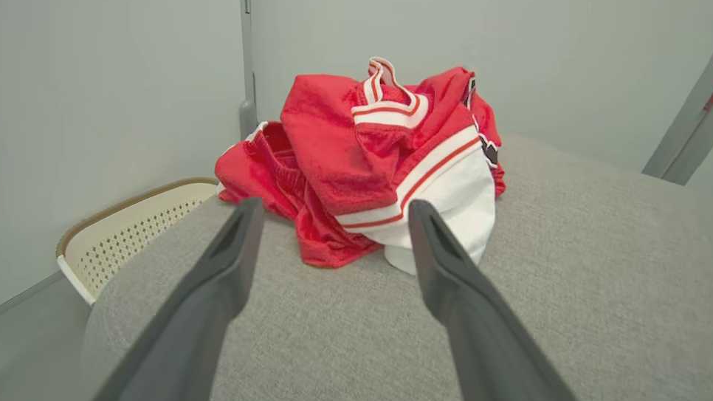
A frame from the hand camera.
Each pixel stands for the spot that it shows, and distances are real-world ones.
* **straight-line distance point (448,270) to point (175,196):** 68.8 centimetres
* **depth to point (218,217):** 30.8 centimetres
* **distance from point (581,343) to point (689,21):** 66.1 centimetres
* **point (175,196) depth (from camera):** 66.2 centimetres
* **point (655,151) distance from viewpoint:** 71.6 centimetres
